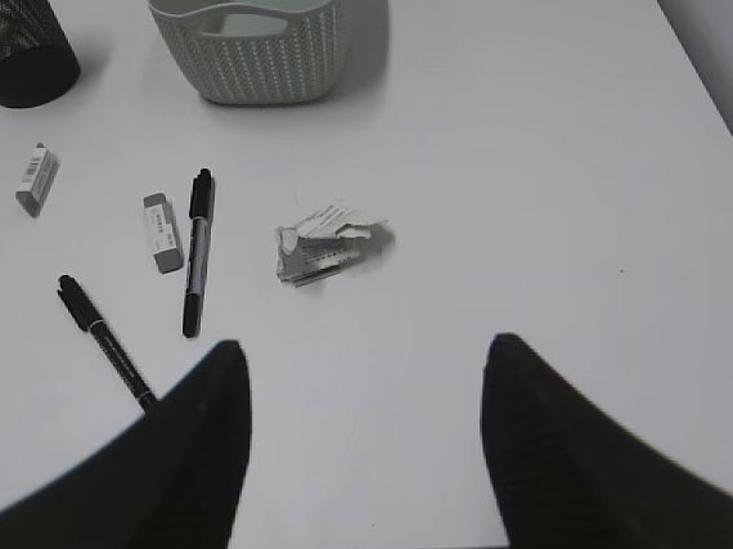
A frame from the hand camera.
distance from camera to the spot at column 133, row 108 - 21 inches
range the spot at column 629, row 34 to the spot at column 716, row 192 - 7 inches
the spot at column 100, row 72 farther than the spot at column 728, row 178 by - 5 inches
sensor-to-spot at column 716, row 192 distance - 17 inches
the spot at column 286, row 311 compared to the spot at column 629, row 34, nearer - The spot at column 286, row 311
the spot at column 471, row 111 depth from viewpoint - 19 inches
